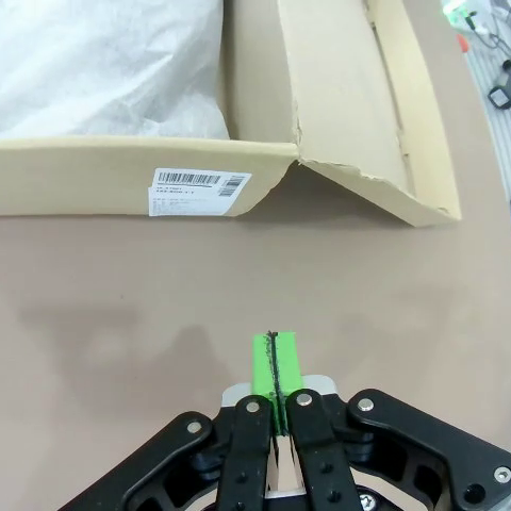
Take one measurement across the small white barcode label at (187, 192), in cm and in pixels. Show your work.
True size ≈ 5.2 cm
Edge pixels: (148, 192), (240, 192)
Size in pixels = 240 - 148 = 92 px
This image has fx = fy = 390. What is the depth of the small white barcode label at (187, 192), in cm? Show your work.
Depth = focal length · true size / size in pixels = 390 · 5.2 / 92 = 22.0 cm
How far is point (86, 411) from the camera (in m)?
0.25
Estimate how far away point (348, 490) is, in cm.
7.0
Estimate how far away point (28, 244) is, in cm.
25.4
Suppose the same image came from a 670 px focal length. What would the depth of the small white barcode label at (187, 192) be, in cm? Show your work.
Depth = focal length · true size / size in pixels = 670 · 5.2 / 92 = 37.9 cm
